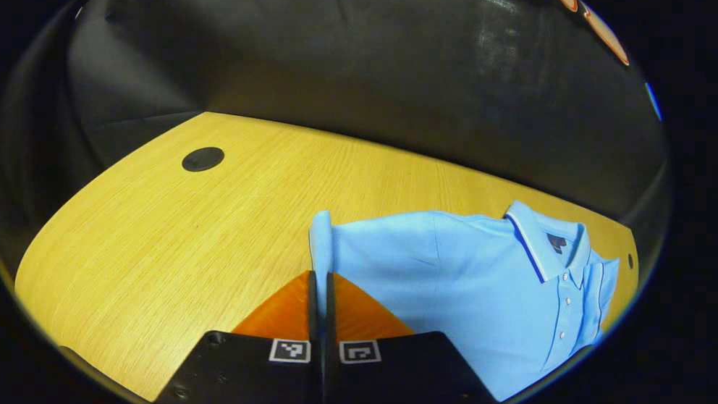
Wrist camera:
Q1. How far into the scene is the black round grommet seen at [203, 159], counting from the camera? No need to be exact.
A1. 21 centimetres from the camera.

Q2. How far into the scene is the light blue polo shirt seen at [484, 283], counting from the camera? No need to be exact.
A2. 16 centimetres from the camera.

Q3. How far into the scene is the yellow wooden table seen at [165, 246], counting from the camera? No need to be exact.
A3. 13 centimetres from the camera.

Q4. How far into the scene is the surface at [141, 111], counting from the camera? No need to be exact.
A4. 25 centimetres from the camera.

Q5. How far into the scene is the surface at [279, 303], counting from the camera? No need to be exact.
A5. 10 centimetres from the camera.

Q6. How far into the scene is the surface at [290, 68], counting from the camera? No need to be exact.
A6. 22 centimetres from the camera.

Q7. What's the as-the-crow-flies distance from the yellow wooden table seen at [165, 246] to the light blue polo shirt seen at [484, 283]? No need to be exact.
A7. It's about 26 centimetres.

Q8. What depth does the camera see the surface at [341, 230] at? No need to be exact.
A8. The depth is 17 centimetres.

